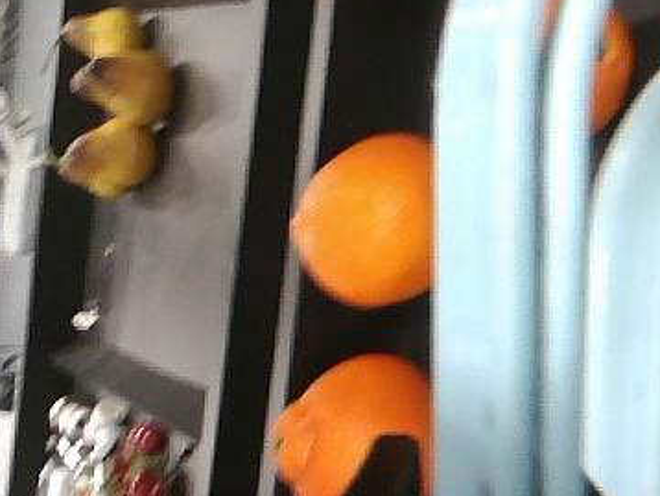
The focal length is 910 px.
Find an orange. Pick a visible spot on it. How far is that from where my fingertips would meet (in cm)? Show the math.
Where the fingertips would meet: pixel (466, 494), depth ~ 12.0 cm
Orange: pixel (360, 229), depth ~ 46.8 cm
Forward = object depth - fingertip depth = 46.8 - 12.0 = 34.8 cm
Right of the fingertips ~ -5.4 cm
Down from the fingertips ~ -4.9 cm
Distance = sqrt(forward**2 + right**2 + down**2) = sqrt(34.8**2 + (-5.4)**2 + (-4.9)**2) = 35.6 cm
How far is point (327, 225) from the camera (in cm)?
47.7
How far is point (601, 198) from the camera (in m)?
0.202
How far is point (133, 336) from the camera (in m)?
1.033
